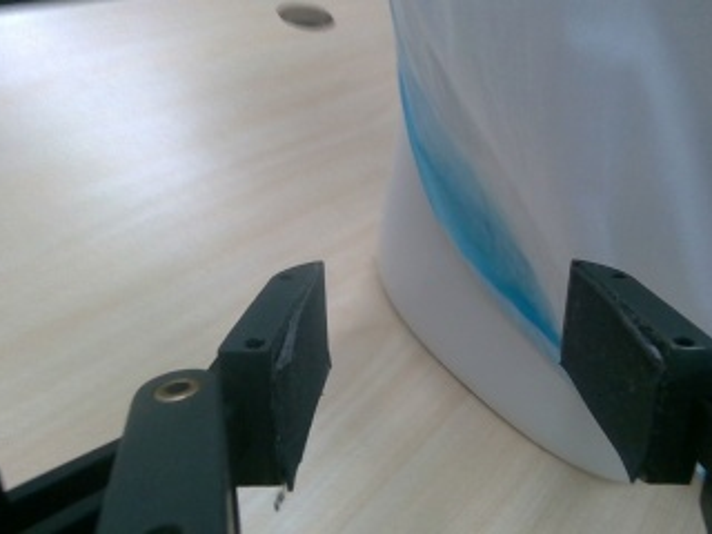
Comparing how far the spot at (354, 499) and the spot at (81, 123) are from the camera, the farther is the spot at (81, 123).
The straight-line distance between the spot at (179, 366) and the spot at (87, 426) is 3.6 cm.
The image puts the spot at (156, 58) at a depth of 34.4 cm.
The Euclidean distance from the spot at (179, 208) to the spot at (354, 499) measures 16.7 cm.
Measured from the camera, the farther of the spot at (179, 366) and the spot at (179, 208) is the spot at (179, 208).
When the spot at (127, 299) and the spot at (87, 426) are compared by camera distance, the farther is the spot at (127, 299).
